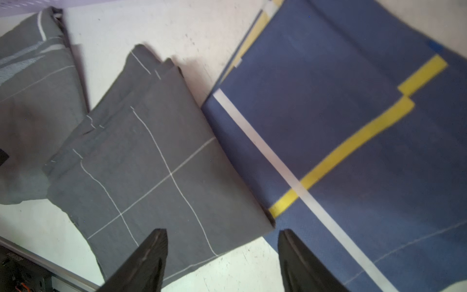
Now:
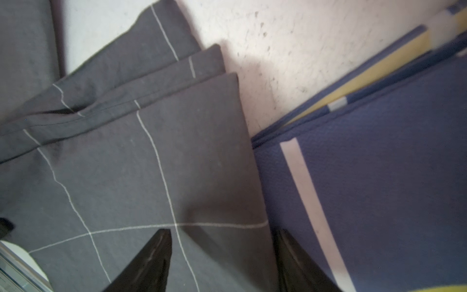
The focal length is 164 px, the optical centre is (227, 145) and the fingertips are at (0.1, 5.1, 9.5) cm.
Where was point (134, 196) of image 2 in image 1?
[143, 170]
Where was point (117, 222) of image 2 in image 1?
[136, 194]
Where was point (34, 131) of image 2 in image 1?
[77, 149]
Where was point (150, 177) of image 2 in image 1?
[149, 150]
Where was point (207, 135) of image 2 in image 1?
[173, 105]
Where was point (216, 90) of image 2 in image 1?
[170, 78]
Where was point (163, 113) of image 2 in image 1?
[147, 104]
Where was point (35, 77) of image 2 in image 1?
[73, 117]
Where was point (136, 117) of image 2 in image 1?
[133, 114]
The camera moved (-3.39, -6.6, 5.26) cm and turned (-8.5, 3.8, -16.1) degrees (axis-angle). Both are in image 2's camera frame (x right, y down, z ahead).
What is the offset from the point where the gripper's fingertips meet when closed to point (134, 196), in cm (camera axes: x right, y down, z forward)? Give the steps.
Match in image 1: (143, 170)
Lens distortion: small
Without the rotation = (143, 170) rotated by (8.5, -3.8, 16.1) degrees = (129, 120)
Disparity in y = 120 - 196 = -76 px
Pixels from centre = 120 - 145 = -25 px
Depth = (focal length × move down - pixels from centre × move ahead) / disparity = (164 × (-6.6) - (-25) × 5.26) / (-76) = (-1082.4 - (-131.5)) / (-76) = -950.9 / (-76) = 12.5 cm
Right of the camera ≈ -7.1 cm
Down from the camera ≈ 3.6 cm
From the fingertips = (right, down, depth) - fingertips = (-7.1, 3.6, 12.5) - (0.1, 5.1, 9.5) = (-7.2, -1.5, 3.0) cm
Between the fingers? no
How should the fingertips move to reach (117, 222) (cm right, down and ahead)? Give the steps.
Match in image 1: (136, 194)
Lens distortion: small
Without the rotation = (136, 194) rotated by (8.5, -3.8, 16.1) degrees = (116, 141)
Disparity in y = 141 - 222 = -81 px
Pixels from centre = 141 - 145 = -4 px
Depth = (focal length × move down - pixels from centre × move ahead) / disparity = (164 × (-6.6) - (-4) × 5.26) / (-81) = (-1082.4 - (-21.04)) / (-81) = -1061.36 / (-81) = 13.1 cm
Right of the camera ≈ -8.8 cm
Down from the camera ≈ 5.7 cm
From the fingertips = (right, down, depth) - fingertips = (-8.8, 5.7, 13.1) - (0.1, 5.1, 9.5) = (-8.9, 0.6, 3.6) cm
Between the fingers? no
